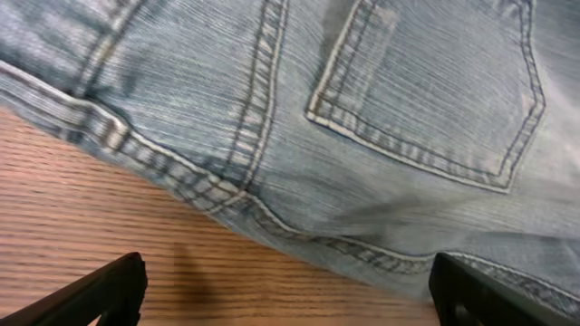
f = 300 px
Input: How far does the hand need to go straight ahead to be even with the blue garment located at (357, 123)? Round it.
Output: 0.08 m
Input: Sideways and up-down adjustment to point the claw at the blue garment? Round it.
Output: 0.04 m right, 0.02 m up
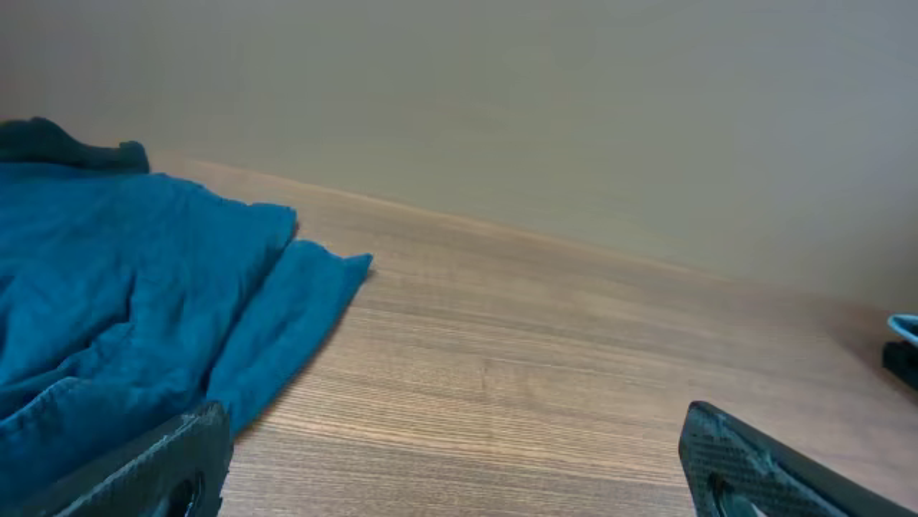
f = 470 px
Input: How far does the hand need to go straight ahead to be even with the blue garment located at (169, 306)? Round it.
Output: 0.19 m
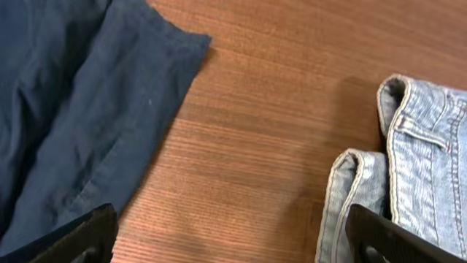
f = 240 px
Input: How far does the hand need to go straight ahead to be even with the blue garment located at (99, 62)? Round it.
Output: 0.10 m
